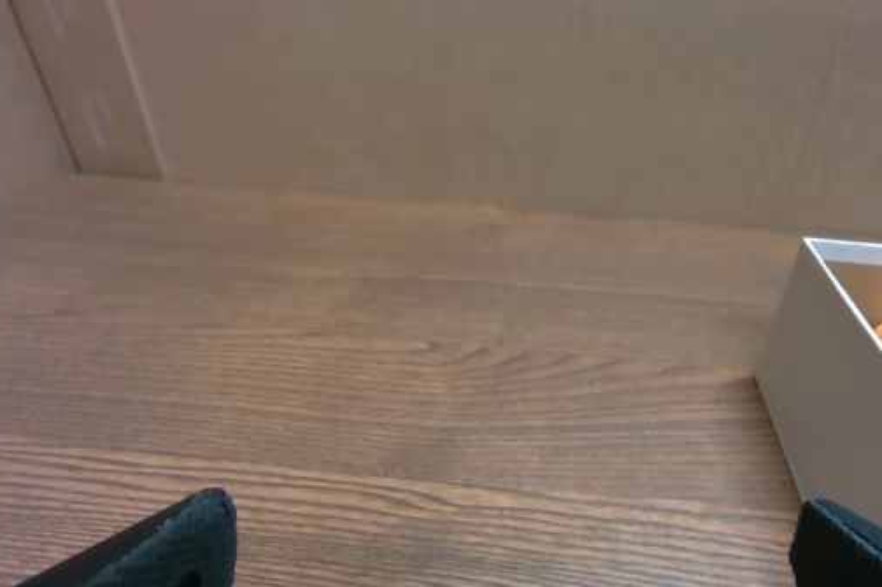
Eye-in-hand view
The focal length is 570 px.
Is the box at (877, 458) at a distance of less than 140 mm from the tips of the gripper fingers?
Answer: no
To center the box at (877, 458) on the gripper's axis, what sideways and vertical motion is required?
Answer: right 148 mm / down 82 mm
